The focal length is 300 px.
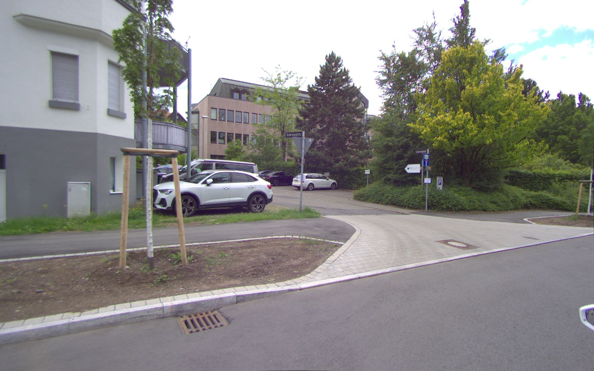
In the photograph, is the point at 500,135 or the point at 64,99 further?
the point at 500,135

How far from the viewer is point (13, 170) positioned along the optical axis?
8161mm

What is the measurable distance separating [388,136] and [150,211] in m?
13.7

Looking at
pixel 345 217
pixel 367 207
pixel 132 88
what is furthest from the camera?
pixel 367 207

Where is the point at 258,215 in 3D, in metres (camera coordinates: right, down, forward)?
(-1.33, 0.88, 9.99)

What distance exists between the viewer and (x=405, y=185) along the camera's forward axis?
17.7m

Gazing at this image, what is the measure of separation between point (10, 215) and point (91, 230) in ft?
7.79

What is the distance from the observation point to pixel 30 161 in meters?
8.34

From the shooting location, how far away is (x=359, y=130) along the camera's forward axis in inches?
1212

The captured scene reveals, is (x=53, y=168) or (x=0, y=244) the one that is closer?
(x=0, y=244)

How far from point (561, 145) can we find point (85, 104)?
44.8 meters

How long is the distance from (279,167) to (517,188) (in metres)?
24.1

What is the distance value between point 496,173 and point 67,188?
68.9 feet

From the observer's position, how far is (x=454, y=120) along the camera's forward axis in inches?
624

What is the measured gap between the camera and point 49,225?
7.55 m

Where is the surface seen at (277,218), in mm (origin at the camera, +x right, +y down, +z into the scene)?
(-677, 951, 9691)

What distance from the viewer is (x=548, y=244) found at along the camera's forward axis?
322 inches

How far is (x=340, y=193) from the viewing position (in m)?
22.7

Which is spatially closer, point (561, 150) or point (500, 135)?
point (500, 135)

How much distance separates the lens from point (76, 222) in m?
7.91

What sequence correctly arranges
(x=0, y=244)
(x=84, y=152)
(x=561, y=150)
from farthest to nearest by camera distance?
(x=561, y=150)
(x=84, y=152)
(x=0, y=244)

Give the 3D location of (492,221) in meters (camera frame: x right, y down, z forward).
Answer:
(7.41, 1.26, 11.70)

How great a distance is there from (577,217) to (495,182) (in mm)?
5627
